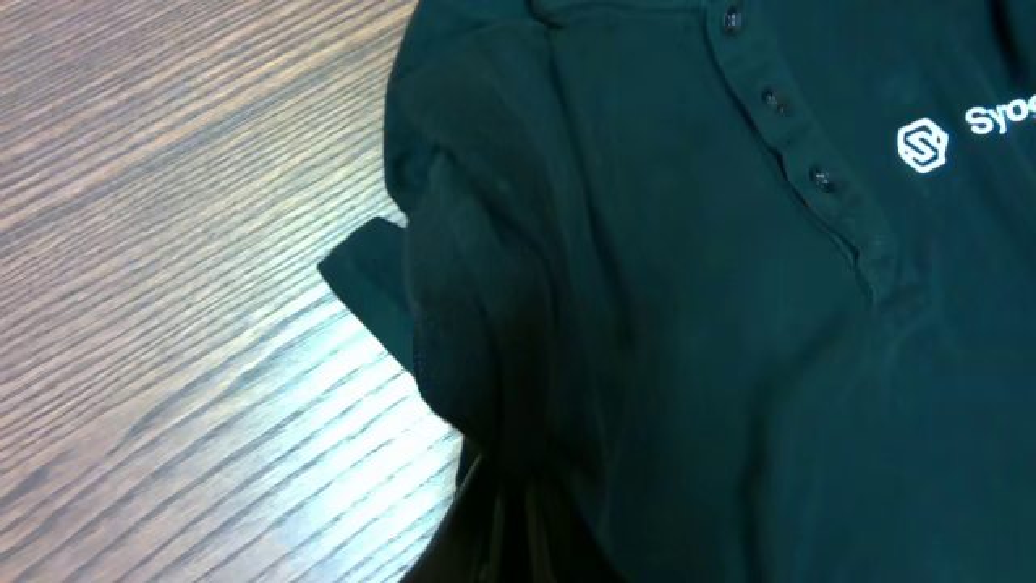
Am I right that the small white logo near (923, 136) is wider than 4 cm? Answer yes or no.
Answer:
No
